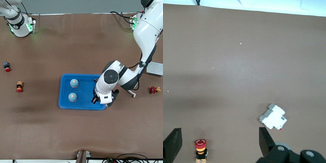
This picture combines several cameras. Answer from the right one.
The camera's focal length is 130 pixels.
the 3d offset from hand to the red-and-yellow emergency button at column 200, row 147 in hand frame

Left by 78 mm / down by 183 mm / forward by 241 mm

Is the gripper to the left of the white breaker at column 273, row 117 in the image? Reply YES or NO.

YES

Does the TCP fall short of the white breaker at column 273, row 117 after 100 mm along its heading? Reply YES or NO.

YES

